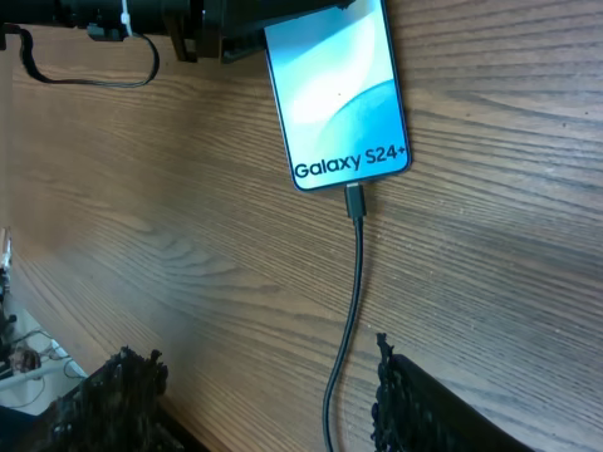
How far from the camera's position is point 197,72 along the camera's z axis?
38.0 centimetres

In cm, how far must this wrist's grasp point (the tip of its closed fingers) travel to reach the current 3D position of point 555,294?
19.5

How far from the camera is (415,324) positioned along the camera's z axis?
274 mm

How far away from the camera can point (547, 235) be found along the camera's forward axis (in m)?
0.23

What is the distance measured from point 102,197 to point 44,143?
7.69 inches

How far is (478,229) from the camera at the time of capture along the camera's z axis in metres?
0.25

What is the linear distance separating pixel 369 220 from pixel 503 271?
87 millimetres

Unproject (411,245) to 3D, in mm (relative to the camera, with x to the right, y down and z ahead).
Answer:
(71, 13, 272)

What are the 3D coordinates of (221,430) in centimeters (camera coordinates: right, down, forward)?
(-8.0, 20.3, 39.9)

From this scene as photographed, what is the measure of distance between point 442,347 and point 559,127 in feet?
0.47

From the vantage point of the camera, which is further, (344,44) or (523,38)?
(344,44)

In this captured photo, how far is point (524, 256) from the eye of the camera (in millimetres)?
235

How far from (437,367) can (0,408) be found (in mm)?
2117

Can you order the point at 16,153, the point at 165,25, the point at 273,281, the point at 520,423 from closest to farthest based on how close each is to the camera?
the point at 165,25 → the point at 520,423 → the point at 273,281 → the point at 16,153

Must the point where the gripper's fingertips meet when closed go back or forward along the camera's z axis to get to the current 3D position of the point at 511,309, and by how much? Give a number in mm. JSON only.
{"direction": "forward", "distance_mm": 146}

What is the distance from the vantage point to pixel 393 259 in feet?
0.92

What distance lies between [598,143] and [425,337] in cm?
14.4

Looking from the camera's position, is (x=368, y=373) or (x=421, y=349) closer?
(x=421, y=349)

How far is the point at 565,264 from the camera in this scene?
0.734 feet

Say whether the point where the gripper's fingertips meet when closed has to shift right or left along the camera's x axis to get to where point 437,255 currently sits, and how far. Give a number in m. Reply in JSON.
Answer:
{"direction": "right", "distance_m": 0.092}

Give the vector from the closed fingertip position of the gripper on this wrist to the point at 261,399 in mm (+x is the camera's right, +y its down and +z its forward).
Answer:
(-28, 121, 267)

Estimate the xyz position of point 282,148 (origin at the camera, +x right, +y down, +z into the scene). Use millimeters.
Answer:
(-16, -62, 327)

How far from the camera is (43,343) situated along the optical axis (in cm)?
263.5

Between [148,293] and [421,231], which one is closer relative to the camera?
[421,231]

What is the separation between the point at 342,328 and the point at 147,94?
32.0cm

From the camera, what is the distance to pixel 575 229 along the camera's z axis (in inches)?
8.67

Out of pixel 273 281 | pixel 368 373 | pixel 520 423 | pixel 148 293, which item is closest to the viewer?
pixel 520 423
